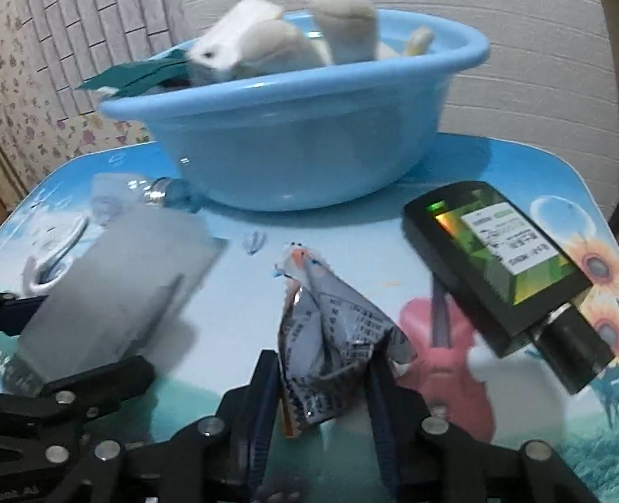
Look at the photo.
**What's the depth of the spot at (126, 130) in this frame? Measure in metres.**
0.920 metres

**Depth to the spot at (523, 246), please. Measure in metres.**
0.138 metres

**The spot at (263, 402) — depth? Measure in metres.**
0.087 metres

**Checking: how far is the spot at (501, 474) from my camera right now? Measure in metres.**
0.057 metres

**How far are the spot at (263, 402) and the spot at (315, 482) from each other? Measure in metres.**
0.045 metres

